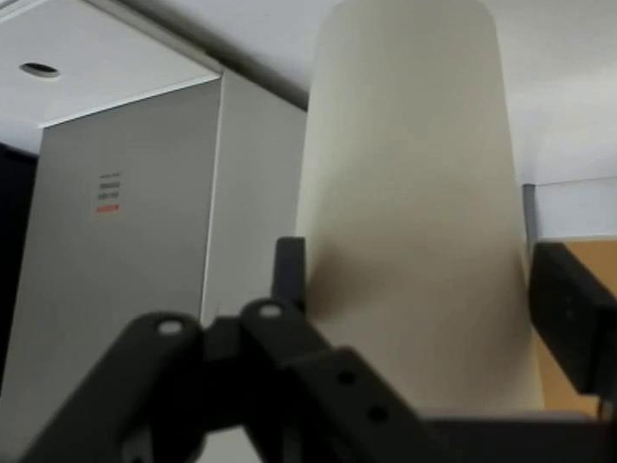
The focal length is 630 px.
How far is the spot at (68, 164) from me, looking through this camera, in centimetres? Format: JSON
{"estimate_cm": 42.2}
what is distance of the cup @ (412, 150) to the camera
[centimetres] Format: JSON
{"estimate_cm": 15.9}
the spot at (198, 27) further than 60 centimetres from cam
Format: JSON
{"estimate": false}
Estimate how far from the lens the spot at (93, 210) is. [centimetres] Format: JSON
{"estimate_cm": 39.4}
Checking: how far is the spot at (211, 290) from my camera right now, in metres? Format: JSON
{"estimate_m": 0.326}
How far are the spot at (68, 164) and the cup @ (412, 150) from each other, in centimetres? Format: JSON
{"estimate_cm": 32.4}
